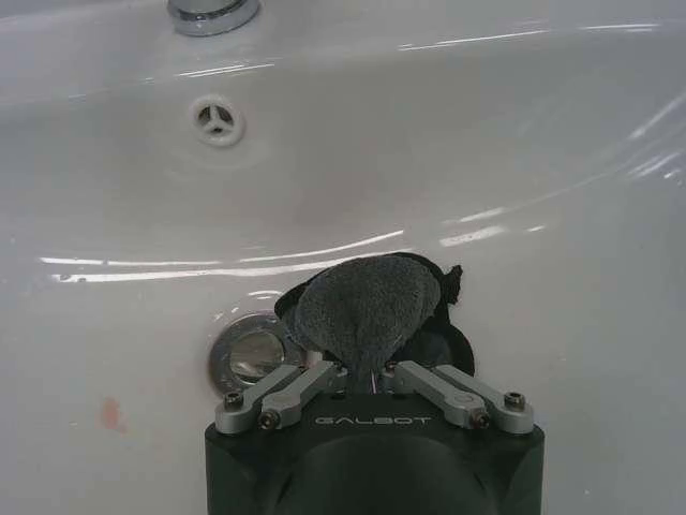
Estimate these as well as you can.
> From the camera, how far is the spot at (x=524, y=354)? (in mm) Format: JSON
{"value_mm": 237}
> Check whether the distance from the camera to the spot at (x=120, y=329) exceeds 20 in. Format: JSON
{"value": false}
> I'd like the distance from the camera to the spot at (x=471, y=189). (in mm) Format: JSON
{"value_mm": 251}
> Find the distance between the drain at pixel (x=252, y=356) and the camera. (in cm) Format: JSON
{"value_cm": 24.0}
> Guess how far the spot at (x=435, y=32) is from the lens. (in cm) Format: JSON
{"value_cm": 19.6}
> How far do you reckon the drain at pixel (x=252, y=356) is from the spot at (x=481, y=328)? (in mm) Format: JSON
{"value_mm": 135}
